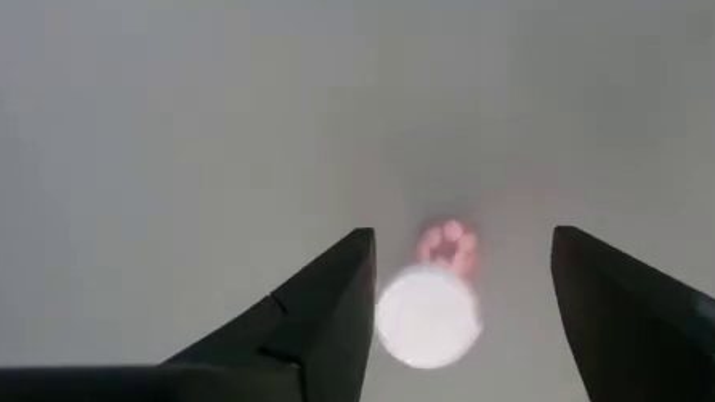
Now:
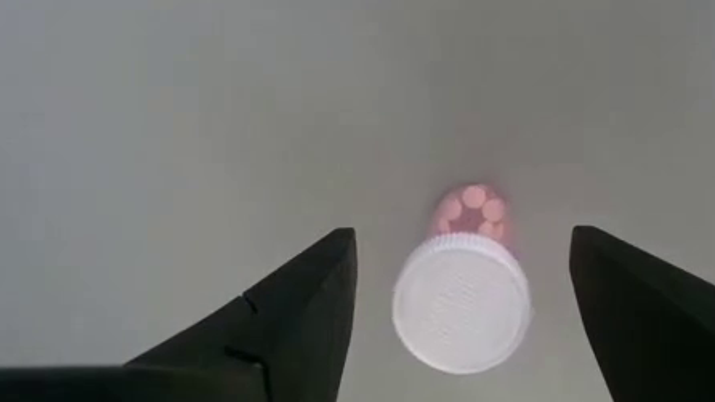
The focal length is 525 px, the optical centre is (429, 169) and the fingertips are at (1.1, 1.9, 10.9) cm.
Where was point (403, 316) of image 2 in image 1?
[385, 323]
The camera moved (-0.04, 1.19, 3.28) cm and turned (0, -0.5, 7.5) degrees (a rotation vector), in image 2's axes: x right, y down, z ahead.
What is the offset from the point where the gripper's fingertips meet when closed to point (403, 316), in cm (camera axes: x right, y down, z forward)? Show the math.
Same point in image 1: (385, 323)
Lens distortion: small, but the shift is too small to rely on once the turn is undone
Depth by eye ≈ 9.6 cm
Right of the camera = (x − centre x) × depth ÷ focal length = (403 − 429) × 9.6 ÷ 525 = -0.5 cm
Down from the camera = (y − centre y) × depth ÷ focal length = (316 − 169) × 9.6 ÷ 525 = 2.7 cm
Offset = (right, down, depth) − fingertips = (-0.5, 2.7, 9.6) − (1.1, 1.9, 10.9) = (-1.6, 0.8, -1.3) cm
Between the fingers? yes
